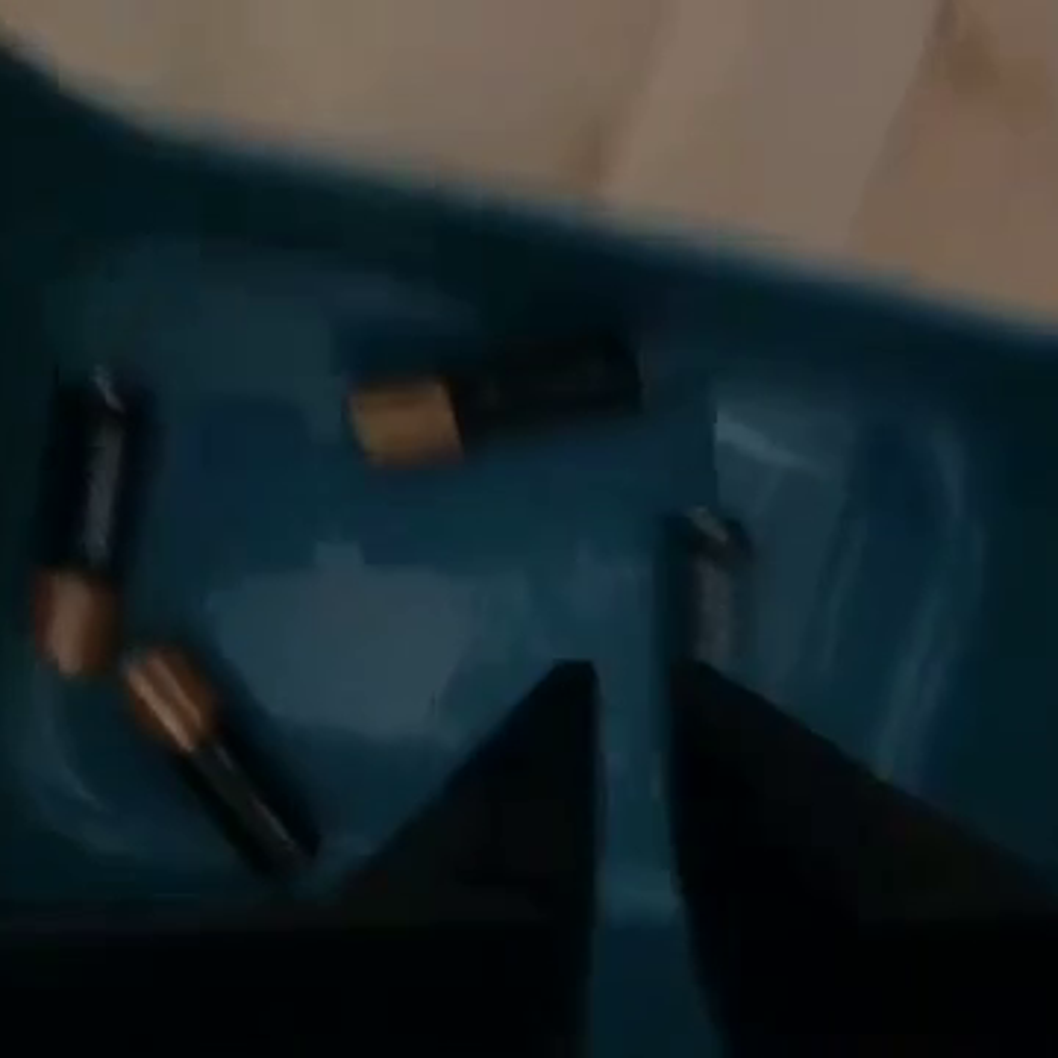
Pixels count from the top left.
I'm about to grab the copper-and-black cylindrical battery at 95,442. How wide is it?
1.6 cm
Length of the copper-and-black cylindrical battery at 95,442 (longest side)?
5.4 cm
